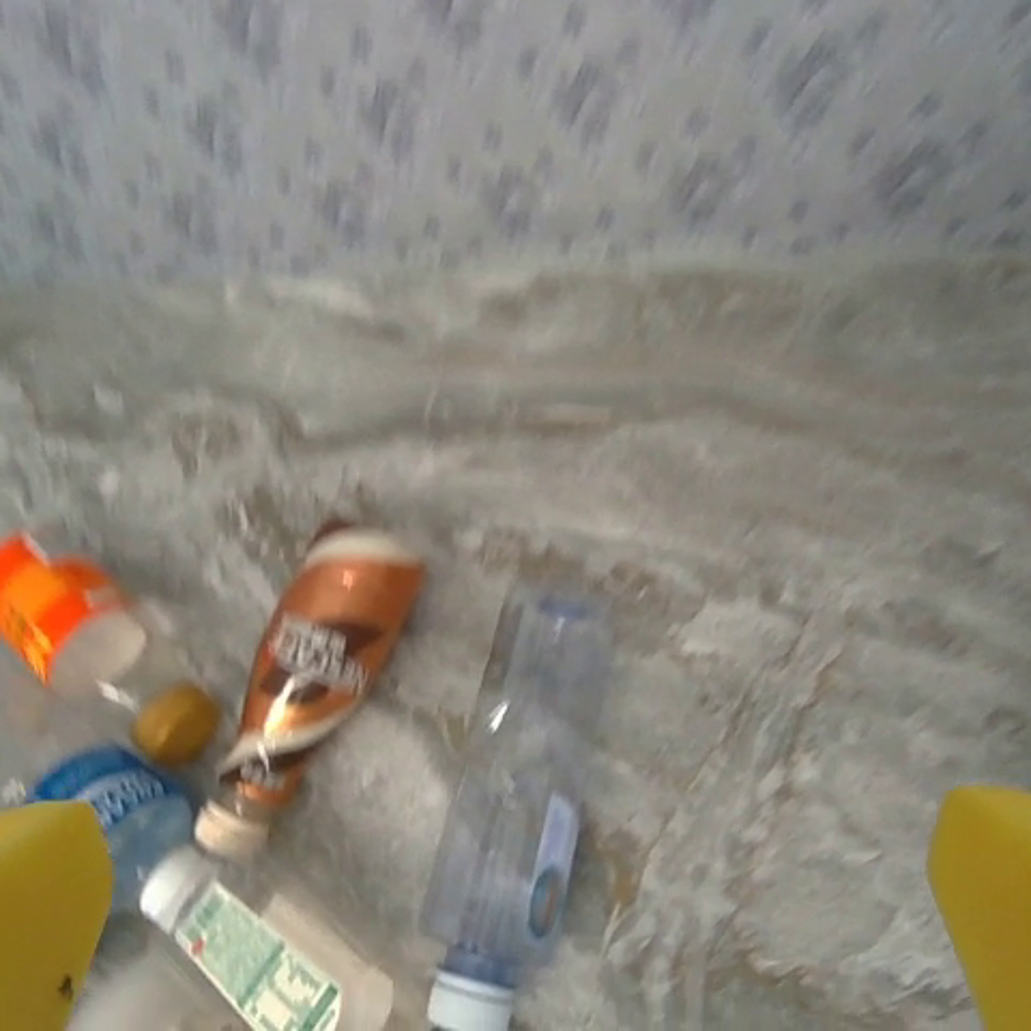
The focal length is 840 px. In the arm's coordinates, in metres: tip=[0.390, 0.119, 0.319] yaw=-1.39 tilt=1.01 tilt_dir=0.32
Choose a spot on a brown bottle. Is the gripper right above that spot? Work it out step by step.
Brown bottle: at (314, 666)
Spot straight below the gripper: (676, 972)
Gap right in the picture ≈ -0.146 m
Gap up in the picture ≈ 0.123 m
Picture right, in the arm's axes = (cos(yaw), sin(yaw)) = (cos(-1.39), sin(-1.39)) = (0.180, -0.984)
Picture up, in the arm's axes = (-sin(yaw), cos(yaw)) = (0.984, 0.180)
Move = gap right · picture right + gap up · picture up = -0.146 · (0.180, -0.984) + 0.123 · (0.984, 0.180) = (0.095, 0.166) m
Goal = tip + move = (0.390, 0.119) + (0.095, 0.166) = (0.485, 0.285) m
Distance to move = √(0.095² + 0.166²) = 0.191 m
Lined up (within 0.02 m)? 0.191 ≥ 0.02, so no
